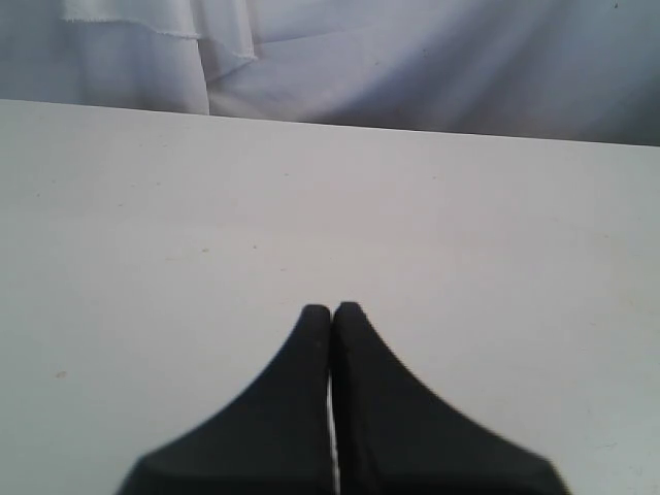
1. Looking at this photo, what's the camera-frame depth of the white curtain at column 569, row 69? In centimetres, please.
Approximately 81.6 cm.
